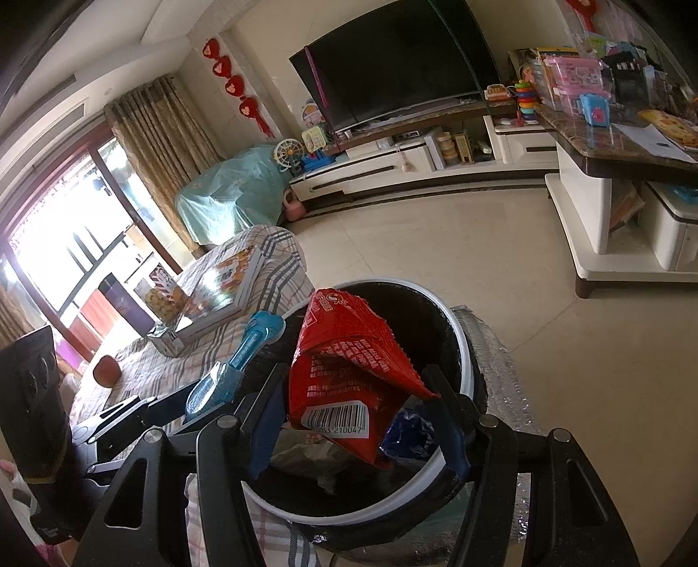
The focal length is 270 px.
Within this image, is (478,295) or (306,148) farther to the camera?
(306,148)

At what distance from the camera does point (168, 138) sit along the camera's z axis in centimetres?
184.5

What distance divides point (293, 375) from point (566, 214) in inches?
40.23

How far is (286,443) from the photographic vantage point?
204mm

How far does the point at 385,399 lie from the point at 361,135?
1717 millimetres

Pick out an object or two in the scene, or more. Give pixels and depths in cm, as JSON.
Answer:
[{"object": "blue package", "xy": [227, 375], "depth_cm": 15.0}, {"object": "red snack wrapper", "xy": [345, 375], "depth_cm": 10.0}]

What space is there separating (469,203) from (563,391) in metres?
1.043

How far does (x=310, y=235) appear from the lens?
179.1 cm

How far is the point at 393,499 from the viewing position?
0.336ft

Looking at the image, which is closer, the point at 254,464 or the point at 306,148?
the point at 254,464

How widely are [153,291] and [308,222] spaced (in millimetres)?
1635

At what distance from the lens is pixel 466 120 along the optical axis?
1176mm

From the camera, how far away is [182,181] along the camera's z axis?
210.1 centimetres

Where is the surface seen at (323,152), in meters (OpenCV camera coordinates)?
(-0.210, -1.029, 1.686)

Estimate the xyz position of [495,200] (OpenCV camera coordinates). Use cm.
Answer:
(70.9, -49.1, 114.4)

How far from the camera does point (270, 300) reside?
1.201ft

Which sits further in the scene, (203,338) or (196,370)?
(203,338)

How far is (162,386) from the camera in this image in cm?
32.7
